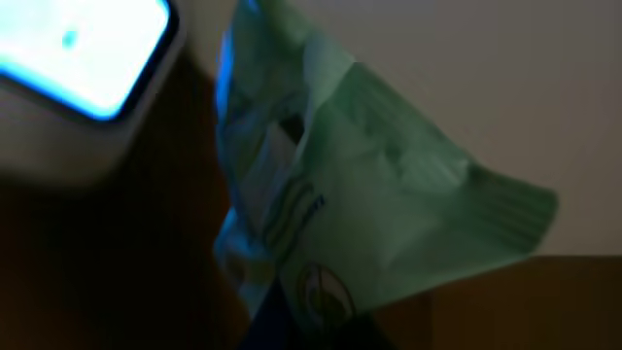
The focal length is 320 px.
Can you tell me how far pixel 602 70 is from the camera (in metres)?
0.244

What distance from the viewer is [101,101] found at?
166mm

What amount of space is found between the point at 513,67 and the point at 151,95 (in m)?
0.271

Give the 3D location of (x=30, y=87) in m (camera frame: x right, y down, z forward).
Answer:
(-0.129, -0.040, 0.145)

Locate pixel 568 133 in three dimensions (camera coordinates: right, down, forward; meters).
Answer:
(0.261, -0.040, 0.314)

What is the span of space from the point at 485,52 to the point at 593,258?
595 millimetres

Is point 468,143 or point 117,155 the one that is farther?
point 468,143

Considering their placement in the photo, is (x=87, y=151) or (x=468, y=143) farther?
(x=468, y=143)

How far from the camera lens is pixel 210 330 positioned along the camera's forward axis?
27.2 centimetres

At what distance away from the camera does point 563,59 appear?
0.789 ft

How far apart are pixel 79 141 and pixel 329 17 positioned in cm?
18.4

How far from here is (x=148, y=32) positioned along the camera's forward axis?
0.177m

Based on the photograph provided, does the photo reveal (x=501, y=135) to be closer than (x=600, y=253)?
Yes

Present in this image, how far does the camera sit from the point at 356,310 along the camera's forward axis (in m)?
0.064

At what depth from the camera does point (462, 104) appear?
11.72 inches

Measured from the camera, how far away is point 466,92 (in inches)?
11.20

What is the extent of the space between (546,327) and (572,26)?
60.9 centimetres
